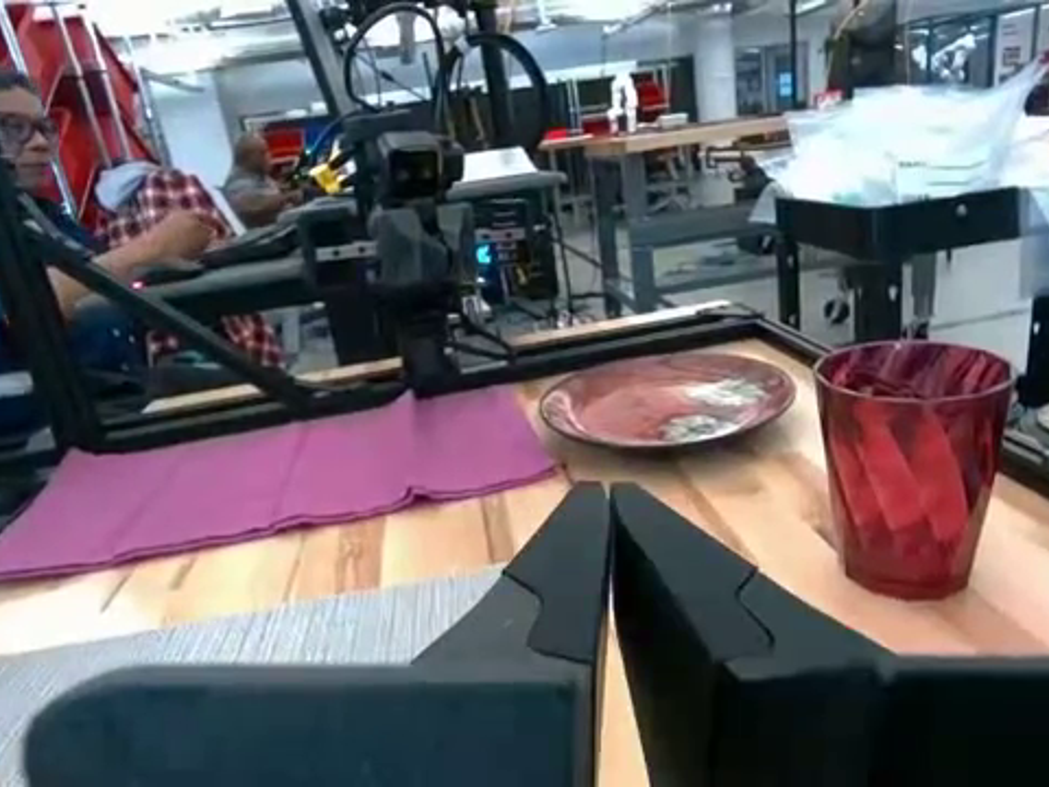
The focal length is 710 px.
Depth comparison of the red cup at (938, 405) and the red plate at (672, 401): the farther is the red plate.
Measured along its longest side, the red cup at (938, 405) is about 13.6cm.
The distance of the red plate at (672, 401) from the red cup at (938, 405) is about 30.9cm.
